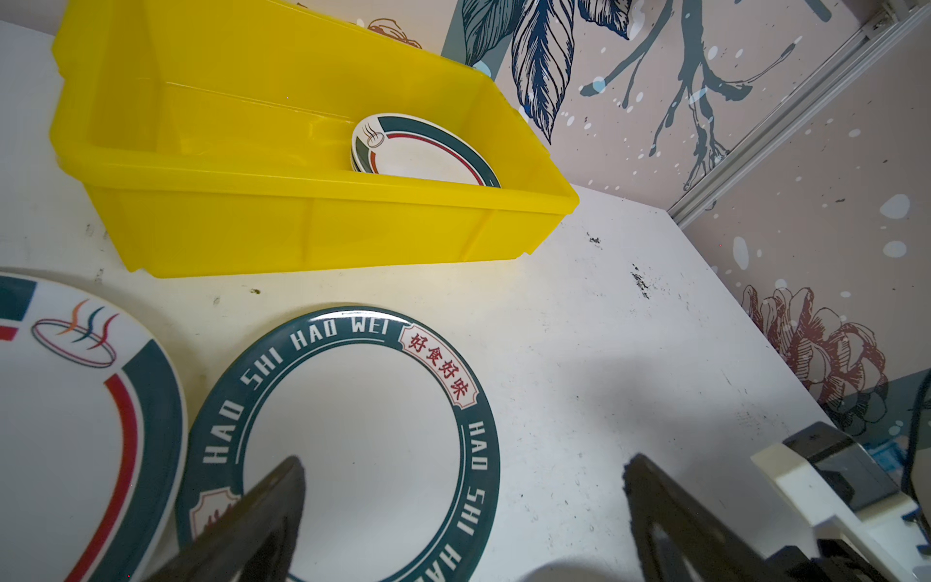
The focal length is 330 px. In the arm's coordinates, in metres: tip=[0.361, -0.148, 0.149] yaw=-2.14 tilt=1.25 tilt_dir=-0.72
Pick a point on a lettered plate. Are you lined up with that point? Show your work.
Lettered plate: pixel (353, 428)
Spot straight below the gripper: (361, 541)
Offset right in the picture: about -0.017 m
Offset up in the picture: about 0.054 m
Picture right, in the arm's axes = (cos(yaw), sin(yaw)) = (cos(-2.14), sin(-2.14)) = (-0.539, -0.842)
Picture up, in the arm's axes = (-sin(yaw), cos(yaw)) = (0.842, -0.539)
Move = offset right * picture right + offset up * picture up = -0.017 * (-0.539, -0.842) + 0.054 * (0.842, -0.539) = (0.055, -0.015) m
Goal = tip + move = (0.361, -0.148) + (0.055, -0.015) = (0.416, -0.163) m
Distance to move = sqrt(0.055^2 + (-0.015)^2) = 0.057 m
Lined up (within 0.02 m)? 0.057 >= 0.02, so no
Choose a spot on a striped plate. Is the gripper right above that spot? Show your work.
Striped plate: pixel (428, 156)
Spot straight below the gripper: (361, 541)
Offset right in the picture: about 0.002 m
Offset up in the picture: about 0.356 m
Picture right, in the arm's axes = (cos(yaw), sin(yaw)) = (cos(-2.14), sin(-2.14)) = (-0.539, -0.842)
Picture up, in the arm's axes = (-sin(yaw), cos(yaw)) = (0.842, -0.539)
Move = offset right * picture right + offset up * picture up = 0.002 * (-0.539, -0.842) + 0.356 * (0.842, -0.539) = (0.299, -0.194) m
Goal = tip + move = (0.361, -0.148) + (0.299, -0.194) = (0.660, -0.342) m
Distance to move = sqrt(0.299^2 + (-0.194)^2) = 0.356 m
Lined up (within 0.02 m)? 0.356 >= 0.02, so no
